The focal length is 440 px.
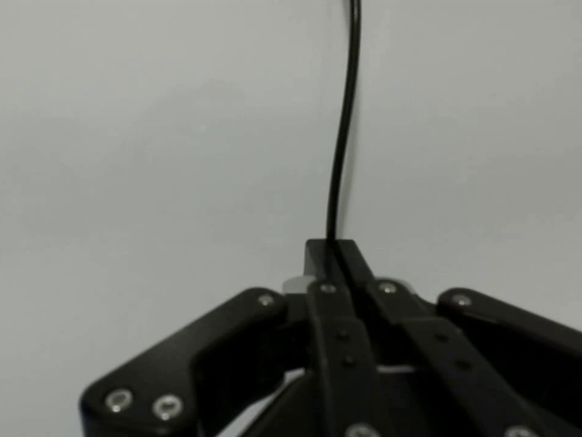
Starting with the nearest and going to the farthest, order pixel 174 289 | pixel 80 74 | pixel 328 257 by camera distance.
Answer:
pixel 328 257, pixel 80 74, pixel 174 289

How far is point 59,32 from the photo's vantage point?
174 mm

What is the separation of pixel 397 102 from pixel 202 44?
0.281ft

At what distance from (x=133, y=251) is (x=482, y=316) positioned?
14.2cm

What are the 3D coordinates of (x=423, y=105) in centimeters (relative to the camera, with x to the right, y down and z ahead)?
(5.6, -4.8, 19.5)

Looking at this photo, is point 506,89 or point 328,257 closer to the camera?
point 328,257

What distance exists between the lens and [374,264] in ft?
0.681

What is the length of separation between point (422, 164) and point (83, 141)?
14.7 cm

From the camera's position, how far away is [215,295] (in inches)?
8.00

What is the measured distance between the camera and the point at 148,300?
0.200m

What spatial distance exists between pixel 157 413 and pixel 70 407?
6.19 inches

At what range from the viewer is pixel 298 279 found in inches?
6.63

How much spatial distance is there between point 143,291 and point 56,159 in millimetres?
69

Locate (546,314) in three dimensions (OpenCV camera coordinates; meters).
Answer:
(0.121, 0.046, 0.222)

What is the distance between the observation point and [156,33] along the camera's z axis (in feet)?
0.585

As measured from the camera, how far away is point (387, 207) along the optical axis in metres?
0.202

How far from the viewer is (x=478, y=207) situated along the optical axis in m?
0.207

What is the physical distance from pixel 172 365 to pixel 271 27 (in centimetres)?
14.3

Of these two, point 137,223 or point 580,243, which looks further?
point 580,243

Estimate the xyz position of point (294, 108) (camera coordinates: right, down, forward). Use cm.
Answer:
(0.1, -4.7, 19.0)

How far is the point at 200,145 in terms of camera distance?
0.189 meters

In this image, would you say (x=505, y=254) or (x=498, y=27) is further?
(x=505, y=254)

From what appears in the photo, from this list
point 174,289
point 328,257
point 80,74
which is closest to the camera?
point 328,257
